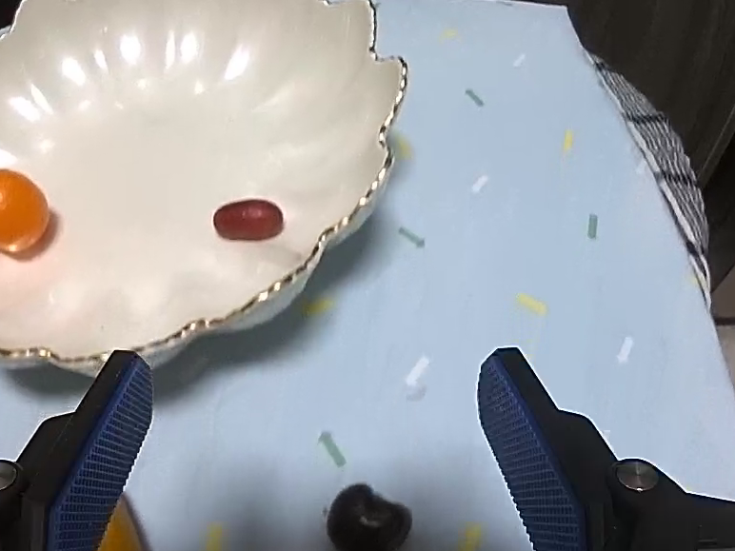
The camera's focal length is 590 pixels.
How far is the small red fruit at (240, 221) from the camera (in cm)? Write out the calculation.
Physical span ≈ 3.4 cm
Edges: (213, 221), (284, 221)
Span in the image = 284 − 213 = 71 px
Distance = focal length × physical span ÷ span in the image = 590 × 3.4 ÷ 71 = 28.3 cm
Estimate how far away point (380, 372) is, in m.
0.241
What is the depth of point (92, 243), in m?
0.289
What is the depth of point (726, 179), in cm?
62.2
